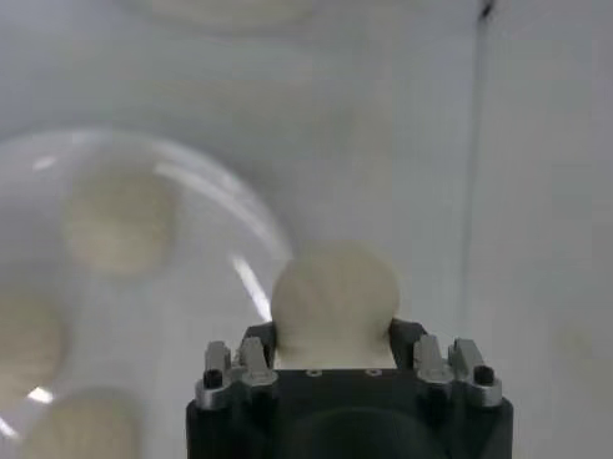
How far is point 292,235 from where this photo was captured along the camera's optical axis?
0.388 meters

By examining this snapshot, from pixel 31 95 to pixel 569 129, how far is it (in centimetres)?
46.7

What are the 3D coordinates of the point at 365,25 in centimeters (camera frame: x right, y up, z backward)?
(6.0, 20.9, -42.2)

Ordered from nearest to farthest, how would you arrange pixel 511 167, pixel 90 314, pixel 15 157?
pixel 15 157 < pixel 90 314 < pixel 511 167

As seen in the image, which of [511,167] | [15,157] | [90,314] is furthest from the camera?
[511,167]

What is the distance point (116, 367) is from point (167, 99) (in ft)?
0.740

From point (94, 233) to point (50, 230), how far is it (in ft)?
0.099

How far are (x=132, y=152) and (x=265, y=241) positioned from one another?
125 millimetres

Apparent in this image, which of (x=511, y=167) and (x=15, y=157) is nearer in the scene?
(x=15, y=157)

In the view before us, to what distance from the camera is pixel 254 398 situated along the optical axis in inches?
5.78

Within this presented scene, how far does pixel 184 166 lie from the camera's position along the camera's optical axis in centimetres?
33.3

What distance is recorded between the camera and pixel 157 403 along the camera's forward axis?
337 mm

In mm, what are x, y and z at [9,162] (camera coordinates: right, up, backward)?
(-209, 47, -292)

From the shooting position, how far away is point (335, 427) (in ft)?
0.426

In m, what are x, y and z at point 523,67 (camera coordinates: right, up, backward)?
(0.228, 0.169, -0.426)

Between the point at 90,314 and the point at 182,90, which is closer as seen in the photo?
the point at 90,314

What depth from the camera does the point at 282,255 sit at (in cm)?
35.7

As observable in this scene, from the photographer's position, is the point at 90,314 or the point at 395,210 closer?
the point at 90,314

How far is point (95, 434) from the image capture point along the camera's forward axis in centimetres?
32.1

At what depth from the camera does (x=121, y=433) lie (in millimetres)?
327

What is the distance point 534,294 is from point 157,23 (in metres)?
0.414

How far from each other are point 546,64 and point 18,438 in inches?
22.38

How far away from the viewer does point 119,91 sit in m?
0.342
